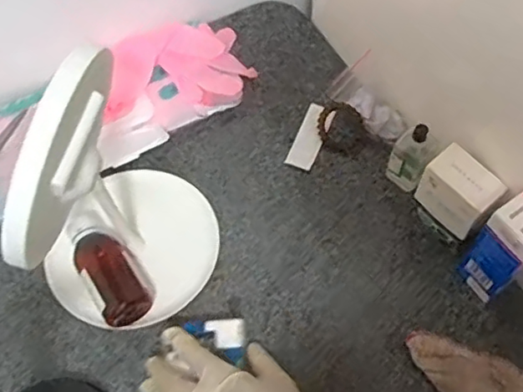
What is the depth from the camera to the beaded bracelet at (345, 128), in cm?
68.1
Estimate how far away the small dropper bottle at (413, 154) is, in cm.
63.0
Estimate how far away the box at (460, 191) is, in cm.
57.9
